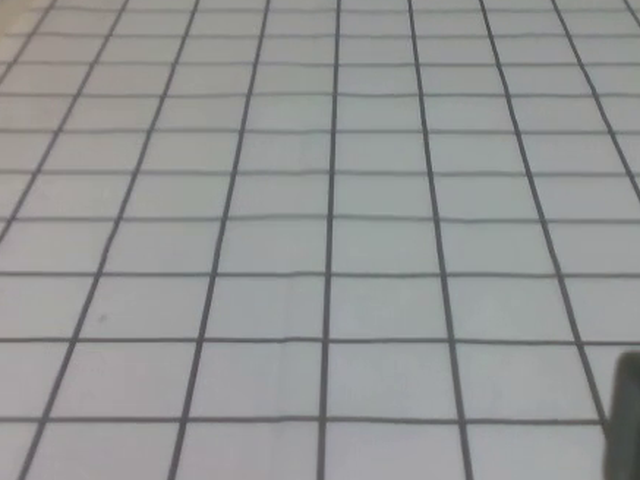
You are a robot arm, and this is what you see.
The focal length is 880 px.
Operator: Distance from camera: which is greater, the spot at pixel (510, 31) or the spot at pixel (151, 328)?
Options: the spot at pixel (510, 31) | the spot at pixel (151, 328)
Robot: the spot at pixel (510, 31)
Operator: Distance from camera: which is greater, the spot at pixel (8, 35) or the spot at pixel (163, 248)?
Options: the spot at pixel (8, 35) | the spot at pixel (163, 248)
Robot: the spot at pixel (8, 35)
Operator: Distance from camera: which is greater, the spot at pixel (84, 104) or the spot at pixel (604, 237)?
Options: the spot at pixel (84, 104) | the spot at pixel (604, 237)
Robot: the spot at pixel (84, 104)
Operator: What is the depth value of the spot at pixel (498, 477)?
Options: 0.29 m | 0.59 m
Robot: 0.29 m
Operator: Estimate the true distance between the spot at pixel (8, 35) and the spot at pixel (163, 248).
Options: 0.26 m | 0.18 m | 0.08 m | 0.12 m
Robot: 0.26 m
Operator: Please compute the straight-line distance between the spot at pixel (604, 237) and the spot at pixel (498, 477).
Options: 0.30 m | 0.43 m | 0.15 m | 0.21 m
Robot: 0.15 m
Operator: Length of the straight line joining the spot at pixel (151, 328) and the spot at pixel (510, 31)?
Options: 0.33 m | 0.66 m
Robot: 0.33 m
